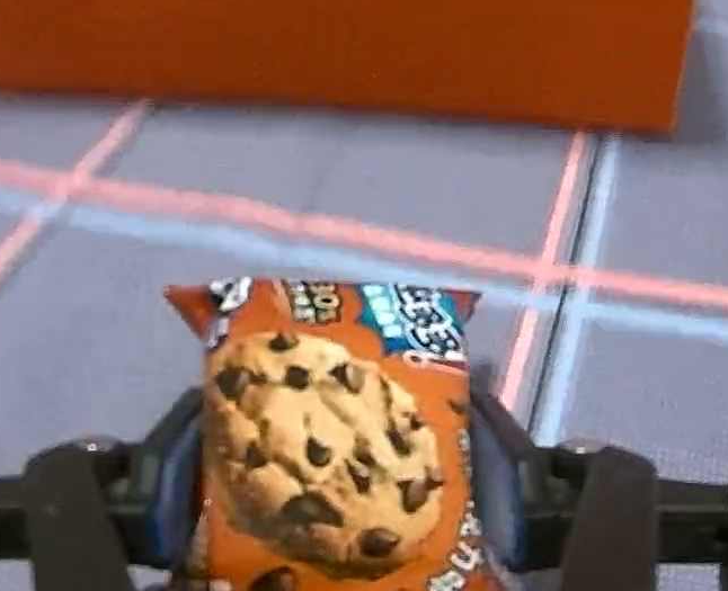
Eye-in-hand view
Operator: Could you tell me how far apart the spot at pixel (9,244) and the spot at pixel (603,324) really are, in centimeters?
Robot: 17.1 cm
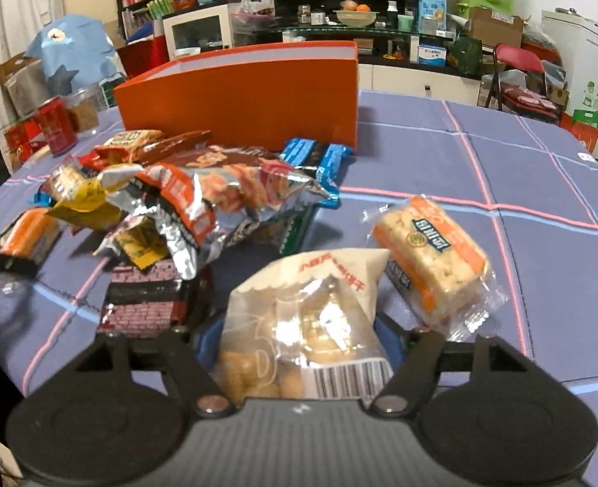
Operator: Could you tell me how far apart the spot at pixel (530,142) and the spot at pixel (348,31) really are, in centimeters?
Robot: 134.2 cm
